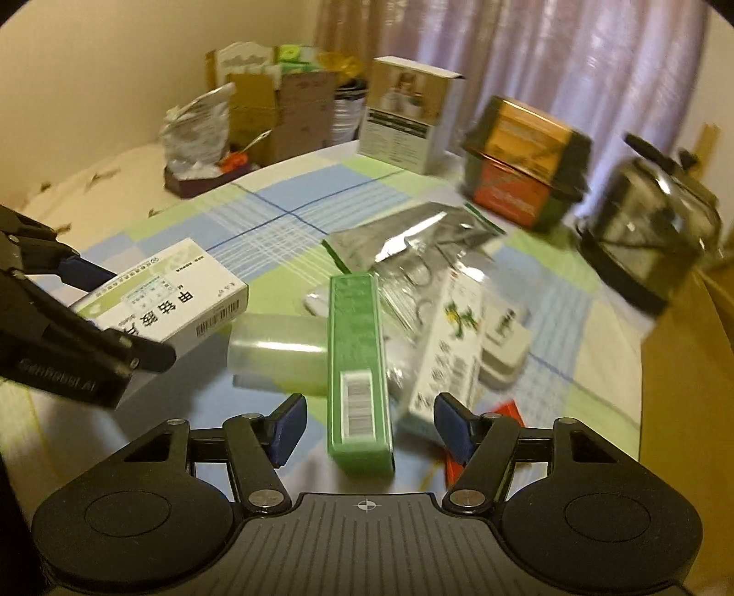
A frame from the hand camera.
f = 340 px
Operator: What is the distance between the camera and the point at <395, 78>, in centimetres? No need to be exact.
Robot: 45 centimetres or so.
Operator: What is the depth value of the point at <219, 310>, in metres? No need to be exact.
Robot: The point at <219, 310> sits about 0.20 metres away.
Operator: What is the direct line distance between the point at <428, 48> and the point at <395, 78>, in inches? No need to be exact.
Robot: About 44 inches apart.
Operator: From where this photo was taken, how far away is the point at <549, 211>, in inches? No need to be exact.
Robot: I'd estimate 17 inches.
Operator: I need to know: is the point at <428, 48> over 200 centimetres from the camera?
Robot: Nope.
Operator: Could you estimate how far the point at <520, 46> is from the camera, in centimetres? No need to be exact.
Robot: I'd estimate 98 centimetres.
